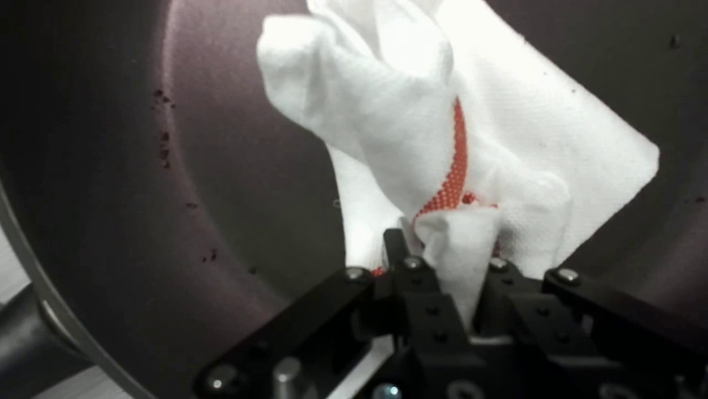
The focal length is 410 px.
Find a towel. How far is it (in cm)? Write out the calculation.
Location: (480, 150)
Edges: (344, 234), (514, 31)
Size in the image = sqrt((514 - 344)**2 + (234 - 31)**2) = 265 px
Real size ~ 10.0 cm
Depth = focal length * real size / size in the image = 410 * 10.0 / 265 = 15.5 cm
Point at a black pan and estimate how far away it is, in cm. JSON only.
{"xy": [163, 273], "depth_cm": 18.6}
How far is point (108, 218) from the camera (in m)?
0.180
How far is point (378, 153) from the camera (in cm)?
14.9
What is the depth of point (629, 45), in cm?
16.0
